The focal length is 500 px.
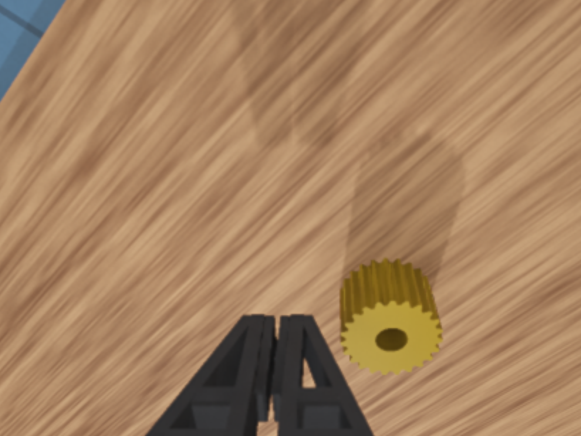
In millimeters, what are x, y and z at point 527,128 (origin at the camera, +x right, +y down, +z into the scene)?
(46, -17, 94)

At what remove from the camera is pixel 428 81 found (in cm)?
9.0

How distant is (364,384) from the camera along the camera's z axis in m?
0.13

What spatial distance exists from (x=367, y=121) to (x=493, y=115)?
0.079 feet

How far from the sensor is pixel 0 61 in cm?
9.7

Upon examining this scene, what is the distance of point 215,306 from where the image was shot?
12.3cm

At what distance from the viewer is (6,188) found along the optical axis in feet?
0.36

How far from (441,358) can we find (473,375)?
0.038ft

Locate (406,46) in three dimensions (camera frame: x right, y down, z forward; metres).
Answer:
(0.021, -0.031, 0.088)

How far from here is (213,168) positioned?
0.10 m

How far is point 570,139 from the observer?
94mm

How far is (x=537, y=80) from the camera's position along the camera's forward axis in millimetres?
89

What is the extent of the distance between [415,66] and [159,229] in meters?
0.06
